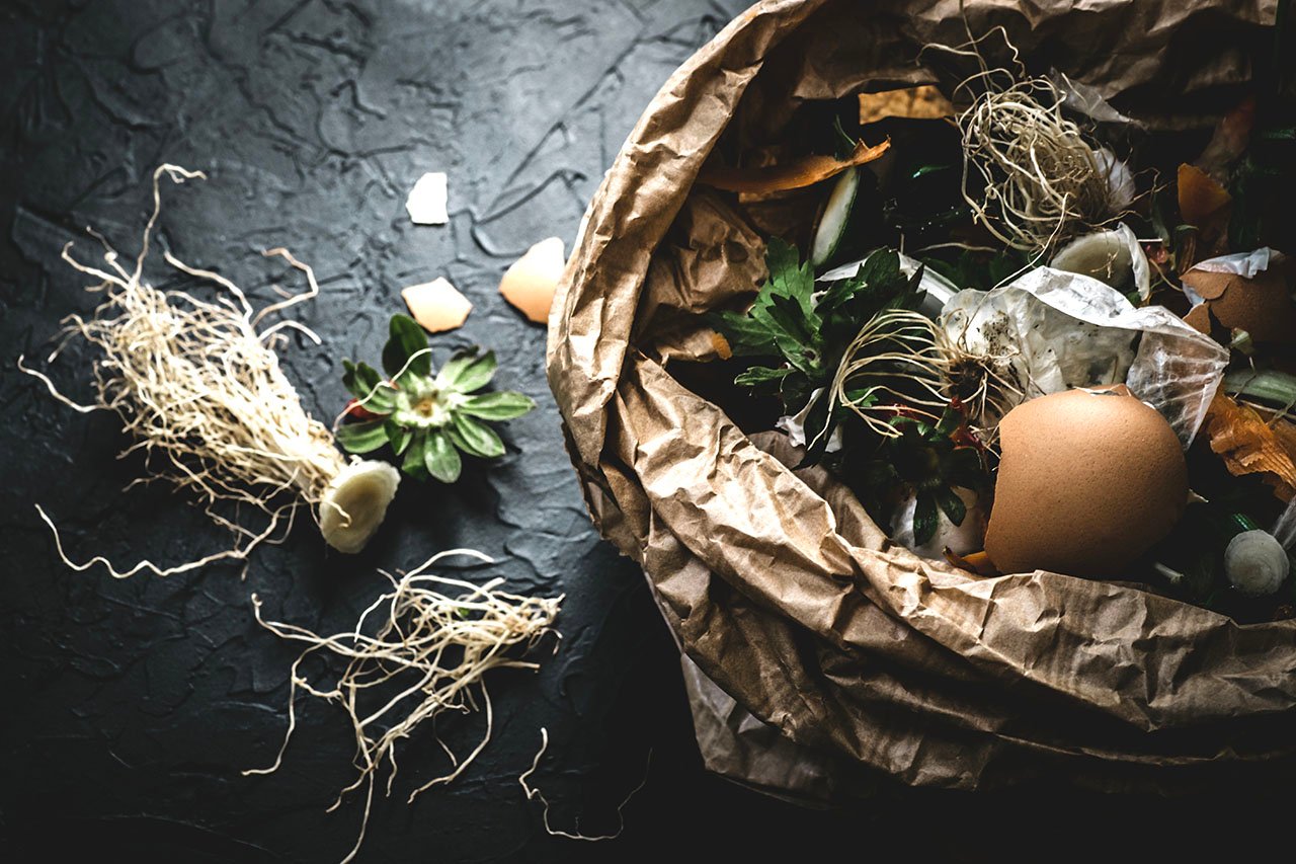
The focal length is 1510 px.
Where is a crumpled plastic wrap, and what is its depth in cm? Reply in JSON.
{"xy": [1091, 342], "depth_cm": 34.4}
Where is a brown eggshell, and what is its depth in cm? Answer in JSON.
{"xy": [1083, 484], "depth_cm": 31.7}
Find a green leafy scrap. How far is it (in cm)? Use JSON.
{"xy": [428, 406], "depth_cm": 40.6}
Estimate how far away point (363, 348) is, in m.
0.42
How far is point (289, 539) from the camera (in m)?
0.41
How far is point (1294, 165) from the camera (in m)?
0.33
